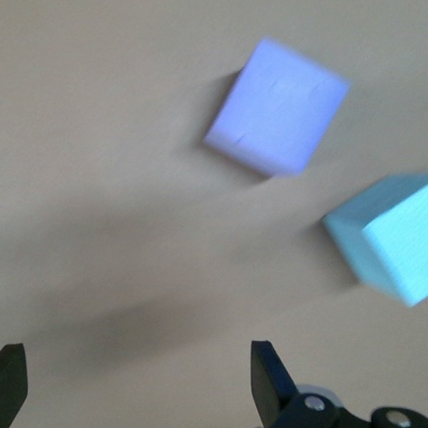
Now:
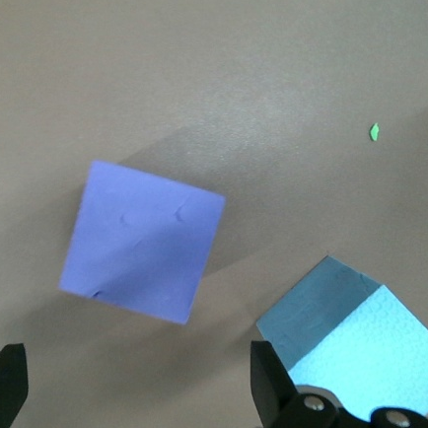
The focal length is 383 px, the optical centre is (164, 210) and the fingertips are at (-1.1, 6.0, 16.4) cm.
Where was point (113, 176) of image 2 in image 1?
[273, 53]
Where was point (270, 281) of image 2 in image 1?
[339, 189]
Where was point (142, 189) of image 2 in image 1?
[291, 68]
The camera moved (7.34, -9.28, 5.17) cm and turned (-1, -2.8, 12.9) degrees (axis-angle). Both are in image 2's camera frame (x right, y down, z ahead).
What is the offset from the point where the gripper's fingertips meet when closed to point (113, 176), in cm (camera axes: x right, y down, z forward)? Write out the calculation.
Match in image 1: (273, 53)
Lens distortion: small
Corrected for the turn = (273, 53) rotated by (1, 2.8, -12.9) degrees = (255, 20)
Disparity in y = 20 - 176 = -156 px
Pixels from centre = 20 - 210 = -190 px
Depth = (focal length * move down - pixels from centre * move ahead) / disparity = (383 * (-9.28) - (-190) * 5.17) / (-156) = (-3554.24 - (-982.3)) / (-156) = -2571.94 / (-156) = 16.5 cm
Right of the camera = (x - centre x) * depth / focal length = (113 - 164) * 16.5 / 383 = -2.2 cm
Down from the camera = (y - centre y) * depth / focal length = (176 - 210) * 16.5 / 383 = -1.5 cm
Offset = (right, down, depth) - fingertips = (-2.2, -1.5, 16.5) - (-1.1, 6.0, 16.4) = (-1.1, -7.5, 0.1) cm
Between the fingers? no
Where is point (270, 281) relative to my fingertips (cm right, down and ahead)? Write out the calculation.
Match in image 1: (339, 189)
Lens distortion: small
Corrected for the turn = (339, 189) rotated by (1, 2.8, -12.9) degrees = (352, 140)
Disparity in y = 140 - 281 = -141 px
Pixels from centre = 140 - 210 = -70 px
Depth = (focal length * move down - pixels from centre * move ahead) / disparity = (383 * (-9.28) - (-70) * 5.17) / (-141) = (-3554.24 - (-361.9)) / (-141) = -3192.34 / (-141) = 22.6 cm
Right of the camera = (x - centre x) * depth / focal length = (270 - 164) * 22.6 / 383 = 6.3 cm
Down from the camera = (y - centre y) * depth / focal length = (281 - 210) * 22.6 / 383 = 4.2 cm
Offset = (right, down, depth) - fingertips = (6.3, 4.2, 22.6) - (-1.1, 6.0, 16.4) = (7.4, -1.8, 6.2) cm
Between the fingers? no
